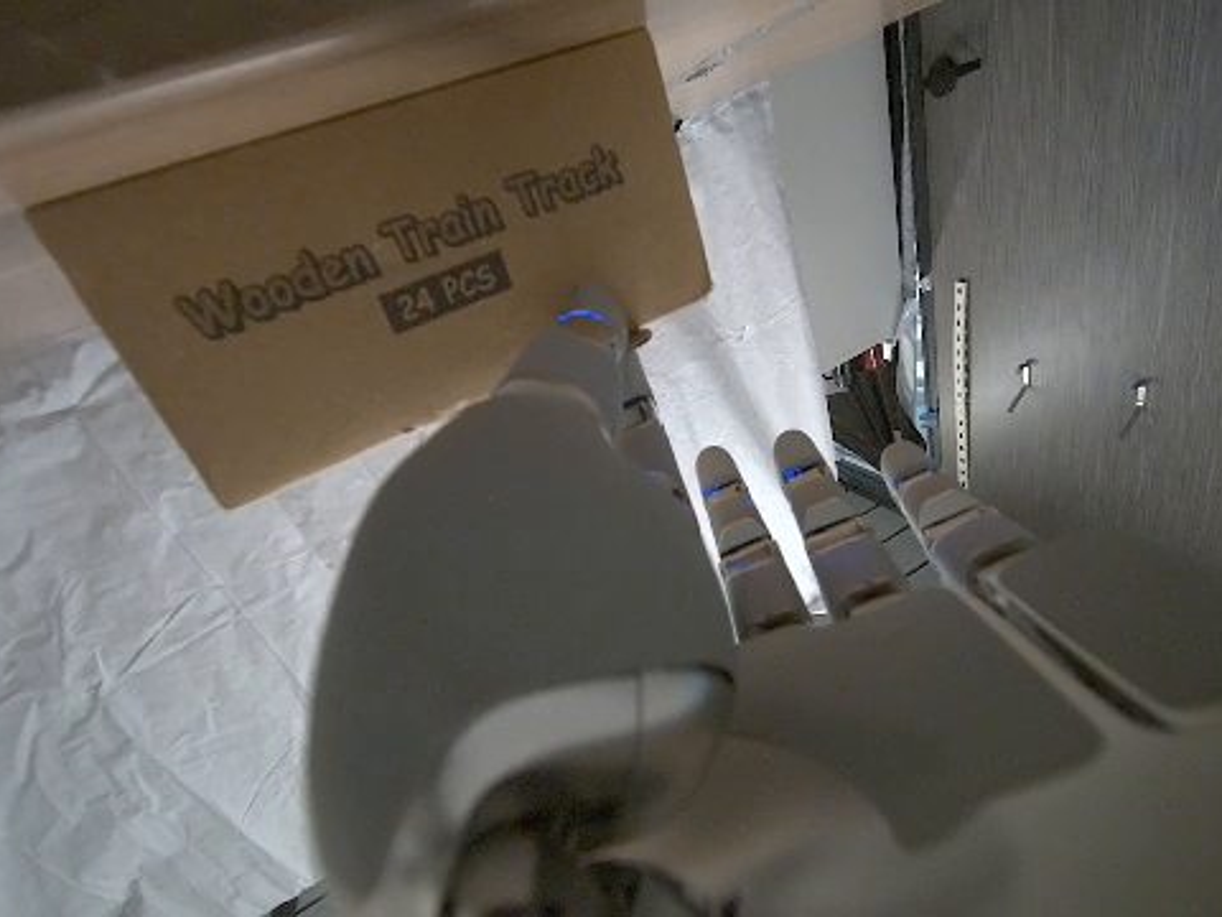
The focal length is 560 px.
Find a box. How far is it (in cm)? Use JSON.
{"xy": [322, 276], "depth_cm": 13.0}
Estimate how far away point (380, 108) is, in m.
0.12
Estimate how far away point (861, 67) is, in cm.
151.1
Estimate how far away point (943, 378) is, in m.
1.90
